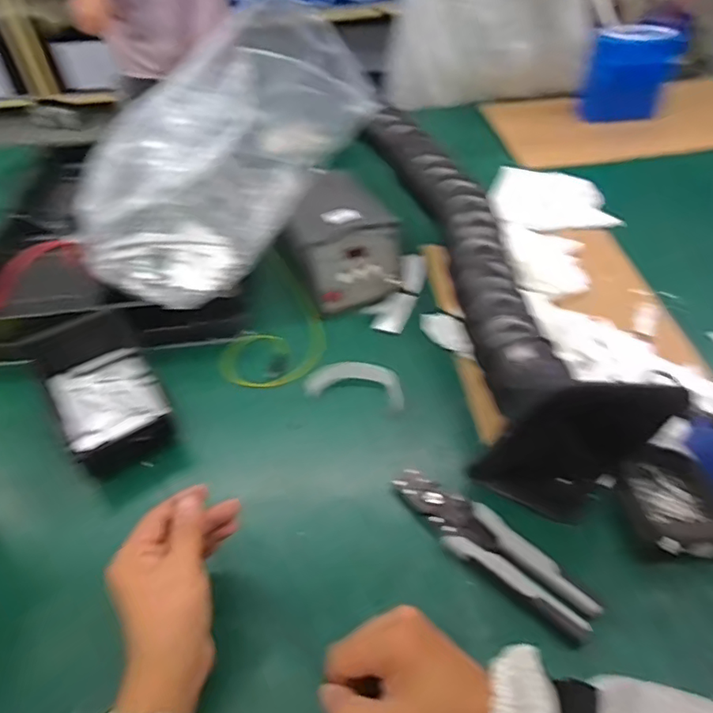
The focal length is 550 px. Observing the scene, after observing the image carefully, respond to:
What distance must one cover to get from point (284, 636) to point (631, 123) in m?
1.086

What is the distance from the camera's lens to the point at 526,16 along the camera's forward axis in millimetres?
987

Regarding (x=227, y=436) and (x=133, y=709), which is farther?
(x=227, y=436)

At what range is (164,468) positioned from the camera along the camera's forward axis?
557 millimetres

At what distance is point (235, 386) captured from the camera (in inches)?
24.32

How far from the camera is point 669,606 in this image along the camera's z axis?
43.8cm

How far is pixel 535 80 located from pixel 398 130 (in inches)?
17.00

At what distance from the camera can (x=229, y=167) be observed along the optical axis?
0.708 m

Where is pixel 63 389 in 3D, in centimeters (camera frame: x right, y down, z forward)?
(-31.6, 3.5, 59.3)

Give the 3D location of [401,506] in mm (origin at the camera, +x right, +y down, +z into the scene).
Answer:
(41, 138, 505)

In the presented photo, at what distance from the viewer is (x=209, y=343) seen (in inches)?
25.86

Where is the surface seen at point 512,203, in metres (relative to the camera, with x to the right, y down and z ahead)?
(0.261, -0.255, 0.917)

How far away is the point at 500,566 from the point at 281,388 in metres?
0.292

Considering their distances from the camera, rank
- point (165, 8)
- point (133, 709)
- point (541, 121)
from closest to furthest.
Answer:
point (133, 709) < point (541, 121) < point (165, 8)

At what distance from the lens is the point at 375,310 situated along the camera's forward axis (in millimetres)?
691

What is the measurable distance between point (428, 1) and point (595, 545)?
97.4 centimetres

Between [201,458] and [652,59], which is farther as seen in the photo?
[652,59]

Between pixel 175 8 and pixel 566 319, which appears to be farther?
pixel 175 8

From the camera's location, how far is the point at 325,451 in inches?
21.61

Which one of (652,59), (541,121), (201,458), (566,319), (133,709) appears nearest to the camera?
(133,709)

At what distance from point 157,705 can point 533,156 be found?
1.099 m

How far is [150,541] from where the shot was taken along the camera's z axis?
0.408 meters

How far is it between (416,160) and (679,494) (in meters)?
0.492
